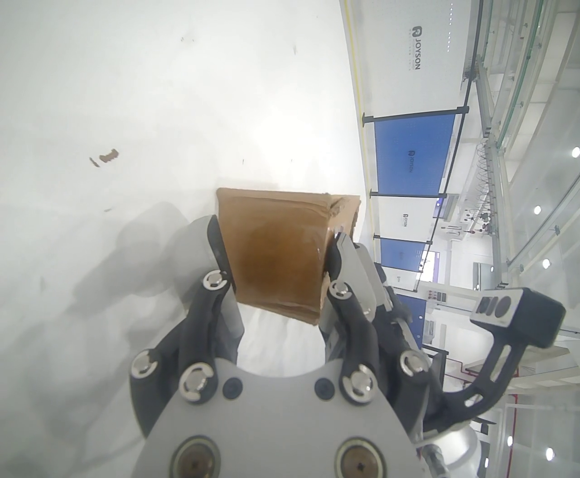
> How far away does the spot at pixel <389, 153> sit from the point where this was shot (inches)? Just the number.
128.5
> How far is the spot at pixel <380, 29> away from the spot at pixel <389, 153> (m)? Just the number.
1.575
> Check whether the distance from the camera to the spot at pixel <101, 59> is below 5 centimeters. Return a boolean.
False
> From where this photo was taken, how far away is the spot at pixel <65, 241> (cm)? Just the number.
8.4
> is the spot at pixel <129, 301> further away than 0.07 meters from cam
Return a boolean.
True
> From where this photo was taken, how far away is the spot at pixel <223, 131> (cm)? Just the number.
14.7
